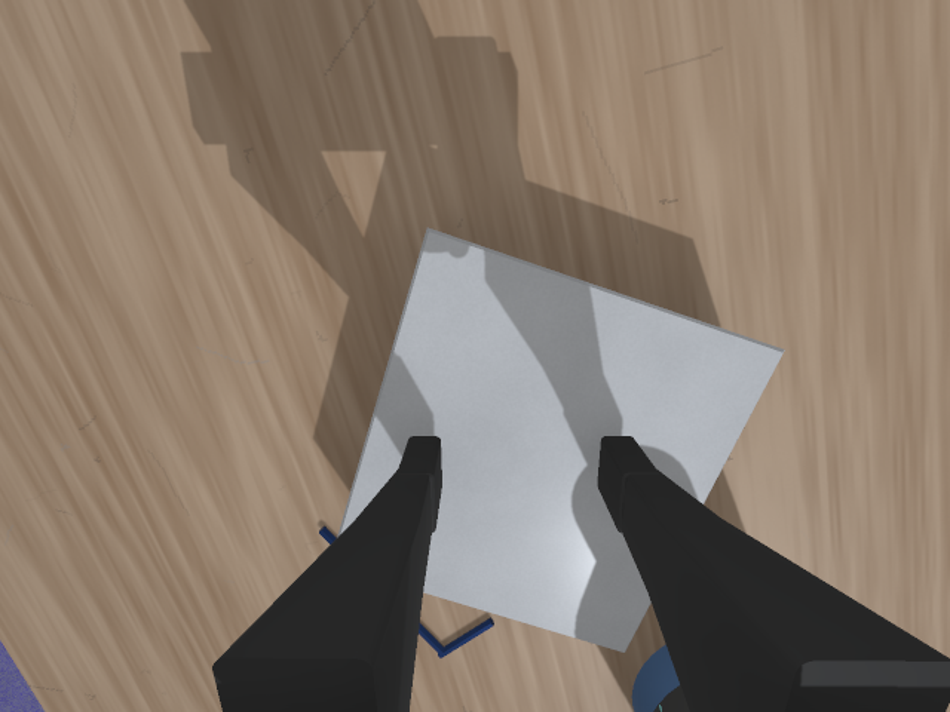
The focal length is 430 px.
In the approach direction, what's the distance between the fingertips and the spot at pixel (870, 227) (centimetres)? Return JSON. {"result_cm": 3.5}
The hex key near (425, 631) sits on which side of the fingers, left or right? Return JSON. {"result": "left"}
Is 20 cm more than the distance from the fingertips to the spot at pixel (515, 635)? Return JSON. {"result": true}
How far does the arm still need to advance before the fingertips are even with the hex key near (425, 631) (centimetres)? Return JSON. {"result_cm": 2.9}
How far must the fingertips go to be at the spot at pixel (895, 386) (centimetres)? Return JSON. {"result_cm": 12.7}
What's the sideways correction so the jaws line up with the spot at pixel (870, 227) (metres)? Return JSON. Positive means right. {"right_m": 0.104}
